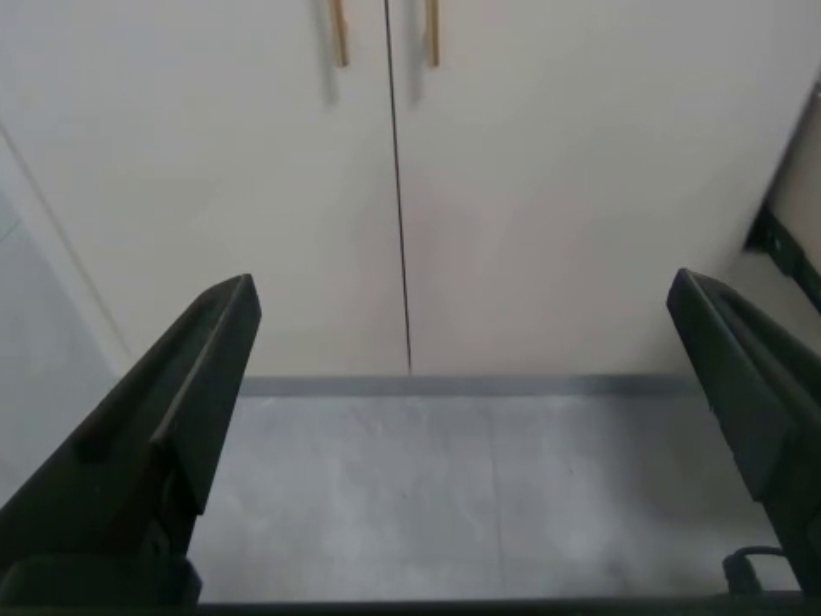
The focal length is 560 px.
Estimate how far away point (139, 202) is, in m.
0.62
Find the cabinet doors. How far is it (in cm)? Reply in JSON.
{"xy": [567, 154], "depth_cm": 59.0}
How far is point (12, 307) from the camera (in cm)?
62.4
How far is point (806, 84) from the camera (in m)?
0.54
